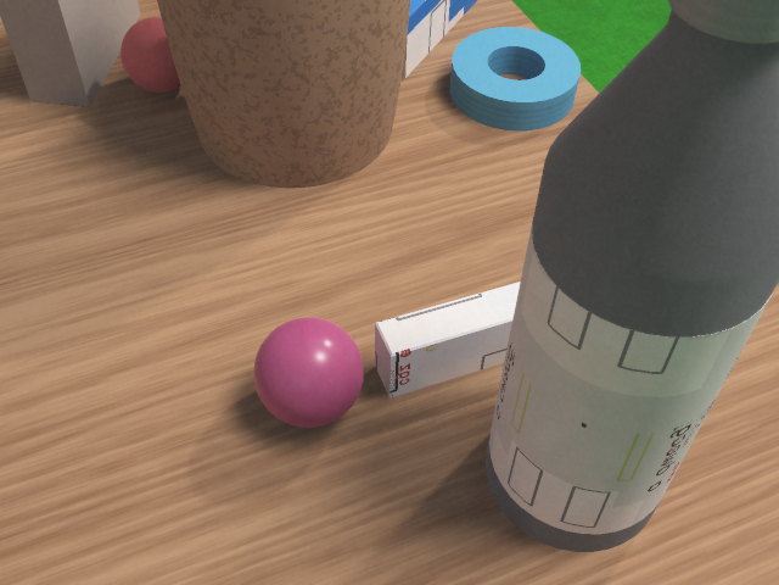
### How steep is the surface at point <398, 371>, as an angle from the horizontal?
90°

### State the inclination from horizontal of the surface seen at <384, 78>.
85°

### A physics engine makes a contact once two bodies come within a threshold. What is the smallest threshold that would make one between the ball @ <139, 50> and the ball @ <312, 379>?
0.19m

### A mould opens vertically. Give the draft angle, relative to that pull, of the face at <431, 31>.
0°

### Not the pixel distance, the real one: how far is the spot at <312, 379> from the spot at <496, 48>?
0.26m

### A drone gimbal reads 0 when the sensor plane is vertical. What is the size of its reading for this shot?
49°

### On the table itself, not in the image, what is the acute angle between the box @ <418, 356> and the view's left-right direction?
21°

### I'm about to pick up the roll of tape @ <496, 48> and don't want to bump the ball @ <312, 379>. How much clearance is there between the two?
0.18m

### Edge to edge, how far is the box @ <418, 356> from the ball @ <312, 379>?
0.01m

